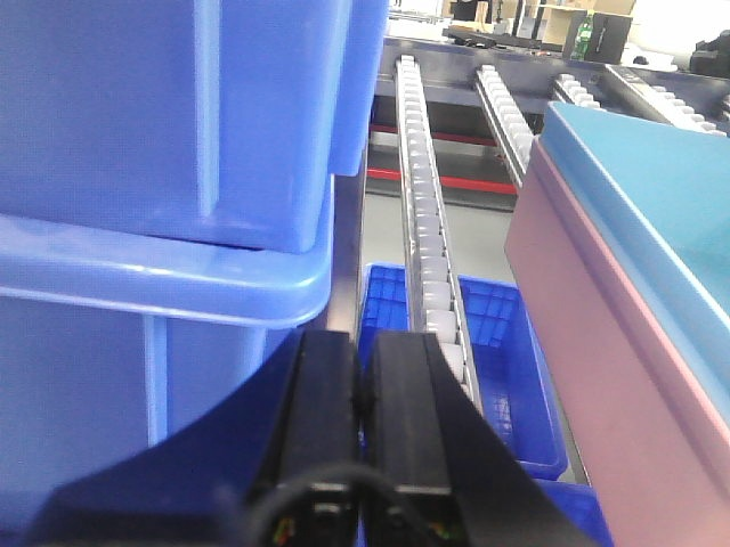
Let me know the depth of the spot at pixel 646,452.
I'd estimate 25.2 cm.

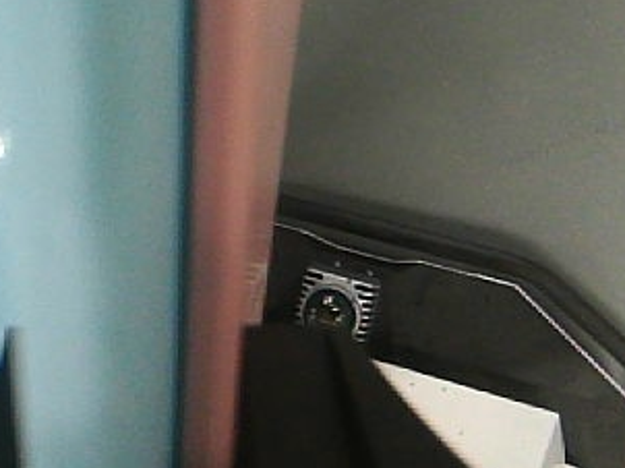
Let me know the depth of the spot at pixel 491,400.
I'd estimate 94.7 cm.

